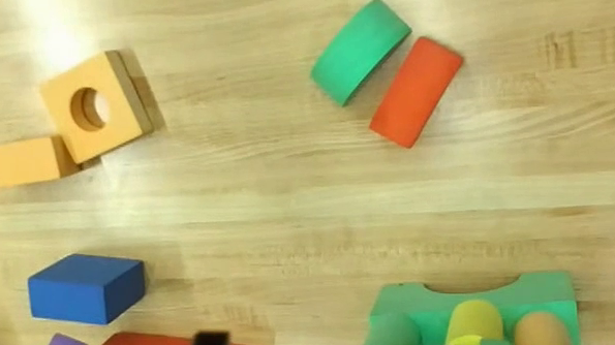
The width of the green half-round block @ (375, 32) is 3.8cm.
The distance from the camera to the green half-round block @ (375, 32) is 56.1cm.
Measured along its longest side, the green half-round block @ (375, 32) is about 7.7cm.
